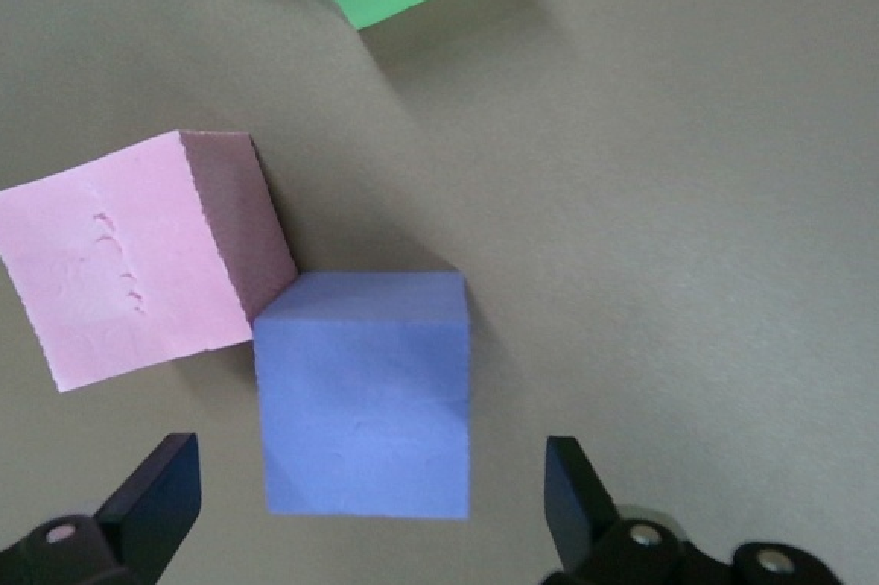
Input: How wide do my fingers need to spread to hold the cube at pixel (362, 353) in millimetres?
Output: 59
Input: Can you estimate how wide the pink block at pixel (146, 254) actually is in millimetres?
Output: 81
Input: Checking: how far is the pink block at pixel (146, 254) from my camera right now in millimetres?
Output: 162
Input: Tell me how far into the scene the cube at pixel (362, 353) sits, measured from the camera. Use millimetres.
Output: 164
